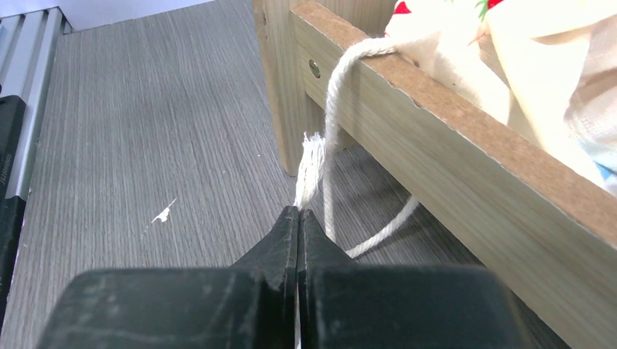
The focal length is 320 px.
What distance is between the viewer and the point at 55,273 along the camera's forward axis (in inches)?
7.98

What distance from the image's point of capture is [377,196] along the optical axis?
0.731 feet

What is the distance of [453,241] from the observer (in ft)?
0.654

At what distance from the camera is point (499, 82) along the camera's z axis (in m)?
0.097

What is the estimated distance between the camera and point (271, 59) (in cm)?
15.8

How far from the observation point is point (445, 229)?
0.205 m

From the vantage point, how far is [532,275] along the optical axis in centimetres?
9.7

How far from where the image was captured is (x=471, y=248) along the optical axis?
0.119 m

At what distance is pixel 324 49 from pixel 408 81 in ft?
0.146

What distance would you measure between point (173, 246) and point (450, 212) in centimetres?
17.2

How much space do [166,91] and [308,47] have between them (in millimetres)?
214

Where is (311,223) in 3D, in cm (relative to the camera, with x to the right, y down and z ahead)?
(0.3, 1.7, 12.0)

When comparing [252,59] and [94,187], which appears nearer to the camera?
[94,187]

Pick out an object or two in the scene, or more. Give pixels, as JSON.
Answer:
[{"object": "limp white cord", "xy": [329, 123]}]

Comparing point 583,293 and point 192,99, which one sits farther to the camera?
point 192,99

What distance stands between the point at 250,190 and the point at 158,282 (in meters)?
0.200

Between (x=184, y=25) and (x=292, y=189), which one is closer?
(x=292, y=189)

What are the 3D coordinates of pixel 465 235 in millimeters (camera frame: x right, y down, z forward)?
(61, 22, 119)
